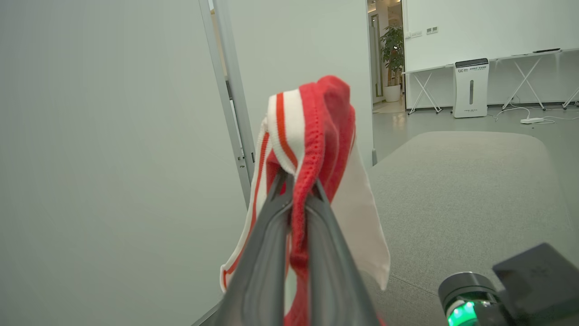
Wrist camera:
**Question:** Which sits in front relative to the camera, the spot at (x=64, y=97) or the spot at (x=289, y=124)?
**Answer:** spot at (x=289, y=124)

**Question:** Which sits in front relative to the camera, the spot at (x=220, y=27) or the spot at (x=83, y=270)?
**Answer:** spot at (x=83, y=270)

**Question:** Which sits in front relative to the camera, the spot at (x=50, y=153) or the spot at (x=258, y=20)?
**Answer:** spot at (x=50, y=153)

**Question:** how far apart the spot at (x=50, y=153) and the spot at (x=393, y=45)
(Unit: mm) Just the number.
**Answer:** 4807

